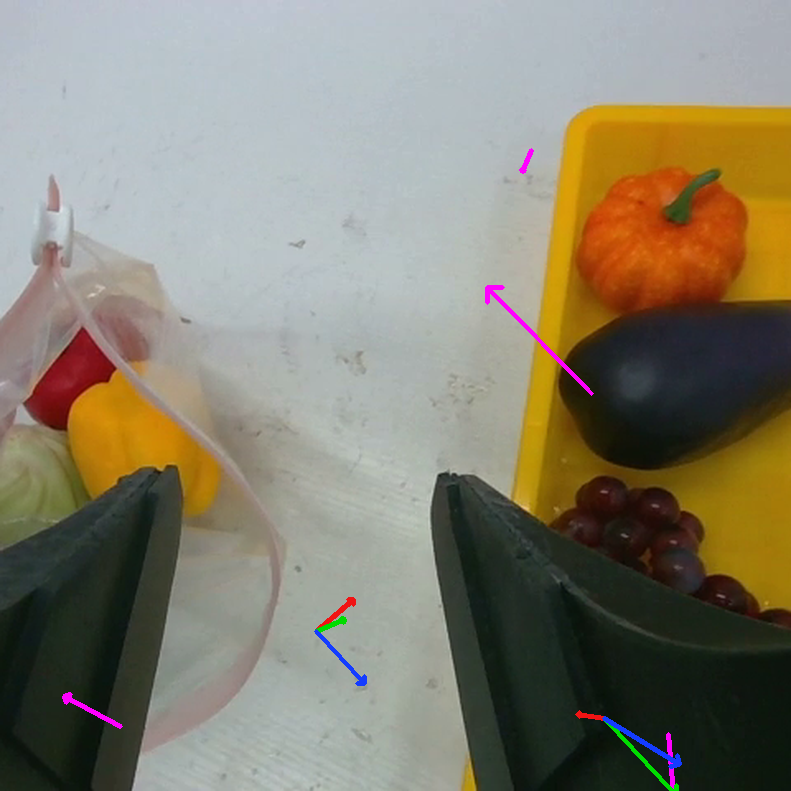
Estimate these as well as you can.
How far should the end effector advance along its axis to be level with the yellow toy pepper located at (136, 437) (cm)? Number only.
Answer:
13.7
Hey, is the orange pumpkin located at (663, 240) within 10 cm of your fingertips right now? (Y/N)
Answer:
N
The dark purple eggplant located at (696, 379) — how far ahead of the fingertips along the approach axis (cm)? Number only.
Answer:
12.6
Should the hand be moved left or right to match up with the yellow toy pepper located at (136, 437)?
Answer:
left
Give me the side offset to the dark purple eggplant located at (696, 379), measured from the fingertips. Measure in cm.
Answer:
right 17.1
